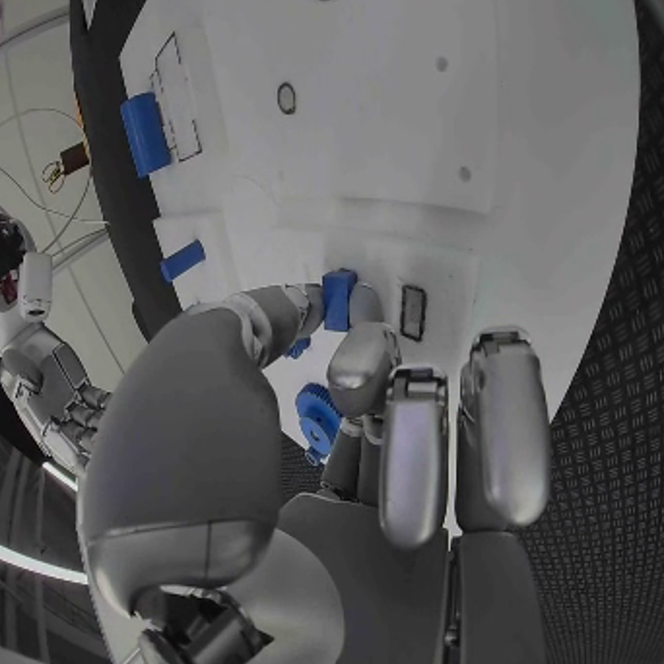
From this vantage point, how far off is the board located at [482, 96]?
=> about 6.5 cm
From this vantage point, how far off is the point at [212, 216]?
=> about 18.1 cm
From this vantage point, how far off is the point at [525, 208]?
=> about 7.5 cm
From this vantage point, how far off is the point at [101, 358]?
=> about 127.9 cm
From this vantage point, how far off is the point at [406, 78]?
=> about 7.5 cm
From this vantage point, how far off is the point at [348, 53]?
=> about 8.0 cm
